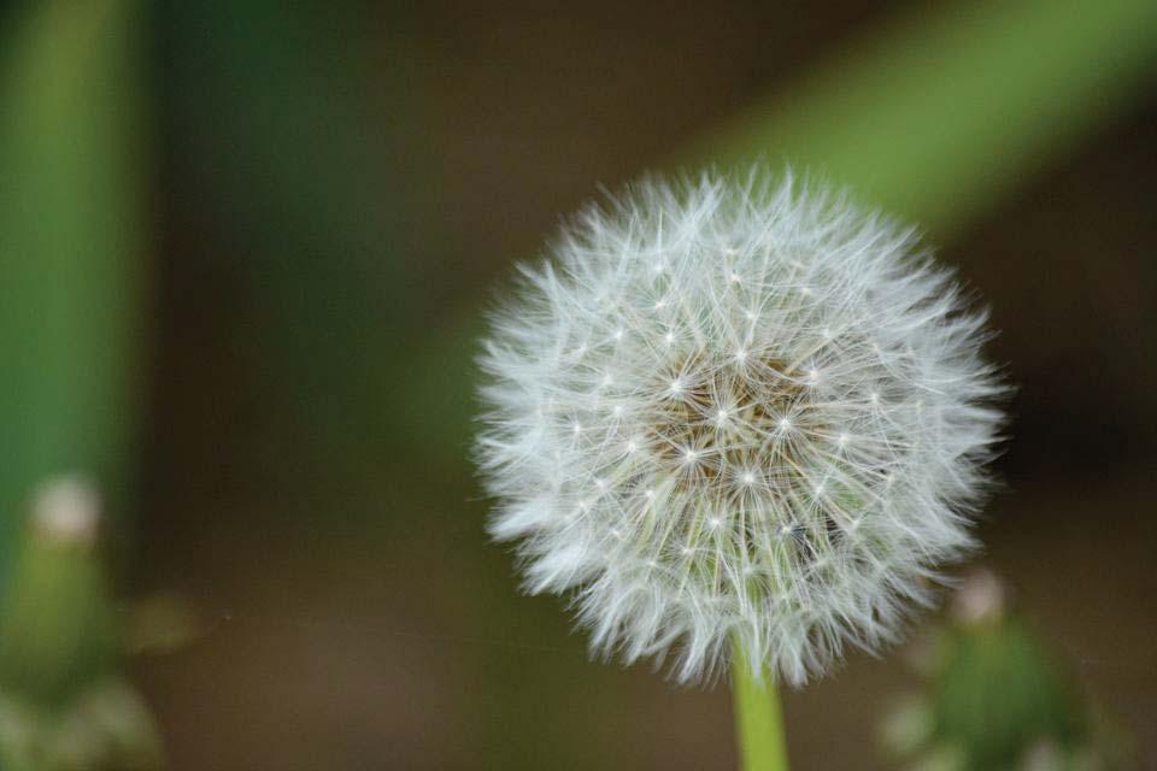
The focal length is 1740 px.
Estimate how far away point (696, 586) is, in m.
0.144
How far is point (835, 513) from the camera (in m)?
0.144
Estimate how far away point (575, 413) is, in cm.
15.2
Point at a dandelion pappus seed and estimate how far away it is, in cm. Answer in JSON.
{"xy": [738, 423], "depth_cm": 14.4}
